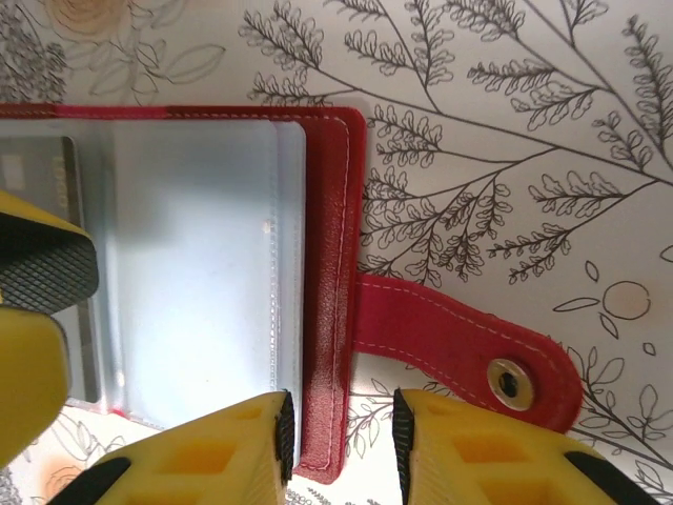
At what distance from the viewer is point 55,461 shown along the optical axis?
162 millimetres

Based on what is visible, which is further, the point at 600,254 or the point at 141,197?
the point at 141,197

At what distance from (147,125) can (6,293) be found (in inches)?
2.11

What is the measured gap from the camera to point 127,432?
0.146 meters

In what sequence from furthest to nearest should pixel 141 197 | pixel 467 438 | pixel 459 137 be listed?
pixel 141 197 → pixel 459 137 → pixel 467 438

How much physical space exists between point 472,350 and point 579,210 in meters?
0.040

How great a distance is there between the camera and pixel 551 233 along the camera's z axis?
92 millimetres

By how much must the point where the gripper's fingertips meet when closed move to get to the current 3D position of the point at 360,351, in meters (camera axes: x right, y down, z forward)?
(0.004, -0.009, 0.018)

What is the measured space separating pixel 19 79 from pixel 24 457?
148mm

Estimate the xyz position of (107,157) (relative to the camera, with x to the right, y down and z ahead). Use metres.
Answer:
(-0.067, -0.028, 0.118)

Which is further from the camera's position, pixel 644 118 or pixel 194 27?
pixel 194 27

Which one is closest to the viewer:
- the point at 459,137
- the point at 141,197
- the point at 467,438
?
the point at 467,438

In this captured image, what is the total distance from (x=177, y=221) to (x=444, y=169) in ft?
0.239

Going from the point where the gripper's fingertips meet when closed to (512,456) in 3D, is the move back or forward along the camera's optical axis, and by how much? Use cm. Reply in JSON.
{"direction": "back", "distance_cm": 2.7}

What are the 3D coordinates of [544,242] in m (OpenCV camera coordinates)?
(0.047, -0.002, 0.093)

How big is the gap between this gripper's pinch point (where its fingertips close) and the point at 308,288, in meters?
0.032

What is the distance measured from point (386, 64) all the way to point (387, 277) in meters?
0.052

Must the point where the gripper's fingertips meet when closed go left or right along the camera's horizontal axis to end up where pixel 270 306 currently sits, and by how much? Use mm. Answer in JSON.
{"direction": "left", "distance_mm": 19}

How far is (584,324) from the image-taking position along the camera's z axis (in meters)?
0.093

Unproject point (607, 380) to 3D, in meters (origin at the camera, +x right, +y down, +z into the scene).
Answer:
(0.061, 0.029, 0.093)

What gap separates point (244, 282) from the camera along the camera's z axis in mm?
110

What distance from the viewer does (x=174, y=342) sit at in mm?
121

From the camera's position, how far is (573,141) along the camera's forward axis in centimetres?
8.8

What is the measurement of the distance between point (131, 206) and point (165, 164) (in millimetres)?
18

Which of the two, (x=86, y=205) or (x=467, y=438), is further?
(x=86, y=205)

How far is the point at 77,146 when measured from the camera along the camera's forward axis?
119 mm

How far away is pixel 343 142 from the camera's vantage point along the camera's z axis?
0.102 meters
